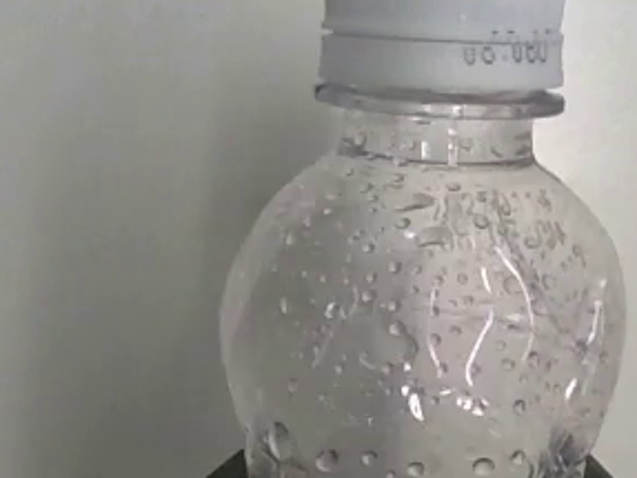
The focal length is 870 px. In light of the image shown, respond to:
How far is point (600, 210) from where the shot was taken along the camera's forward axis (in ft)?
0.784

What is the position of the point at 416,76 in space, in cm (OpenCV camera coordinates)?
(1.1, -1.7, 9.6)

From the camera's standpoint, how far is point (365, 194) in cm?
10.0

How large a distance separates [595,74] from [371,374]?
0.549ft

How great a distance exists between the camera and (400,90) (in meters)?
0.097

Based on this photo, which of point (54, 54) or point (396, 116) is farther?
point (54, 54)

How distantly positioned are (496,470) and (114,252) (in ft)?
0.540

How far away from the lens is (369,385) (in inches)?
3.84

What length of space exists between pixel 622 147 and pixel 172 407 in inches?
5.68

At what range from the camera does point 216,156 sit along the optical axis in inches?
9.48

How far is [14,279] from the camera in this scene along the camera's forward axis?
244mm

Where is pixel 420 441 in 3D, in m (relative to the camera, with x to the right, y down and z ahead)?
(0.011, 0.023, 0.096)

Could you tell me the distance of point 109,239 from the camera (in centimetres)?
24.3

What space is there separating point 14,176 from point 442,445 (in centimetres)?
17.6

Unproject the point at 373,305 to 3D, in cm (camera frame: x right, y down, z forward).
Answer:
(0.6, 0.7, 9.7)

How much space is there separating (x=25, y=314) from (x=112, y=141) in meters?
0.052

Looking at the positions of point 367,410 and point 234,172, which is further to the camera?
point 234,172

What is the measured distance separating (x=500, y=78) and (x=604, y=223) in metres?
0.156

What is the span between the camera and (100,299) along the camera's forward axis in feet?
0.800

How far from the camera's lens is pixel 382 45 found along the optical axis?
9.7cm

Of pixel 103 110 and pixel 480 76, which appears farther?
pixel 103 110
